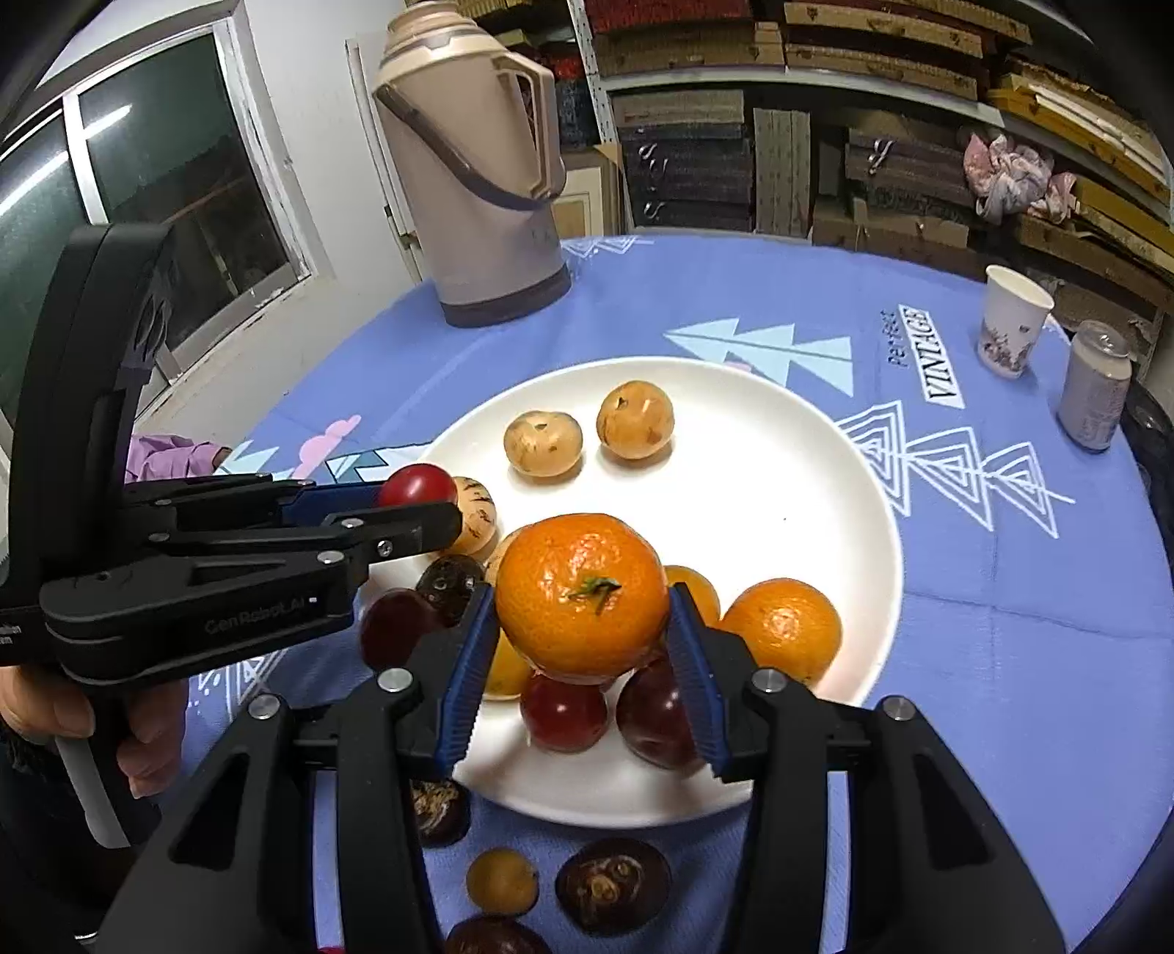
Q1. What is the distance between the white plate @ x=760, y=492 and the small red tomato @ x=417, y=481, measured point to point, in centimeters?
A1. Straight-line distance, the white plate @ x=760, y=492 to the small red tomato @ x=417, y=481: 17.0 centimeters.

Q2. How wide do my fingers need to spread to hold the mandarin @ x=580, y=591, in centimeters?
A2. For the mandarin @ x=580, y=591, the width is 4.2 centimeters.

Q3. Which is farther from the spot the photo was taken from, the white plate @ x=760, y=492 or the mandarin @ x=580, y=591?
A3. Of the white plate @ x=760, y=492 and the mandarin @ x=580, y=591, the one farther from the camera is the white plate.

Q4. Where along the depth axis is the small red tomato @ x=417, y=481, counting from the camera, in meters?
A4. The estimated depth of the small red tomato @ x=417, y=481 from the camera is 0.168 meters.

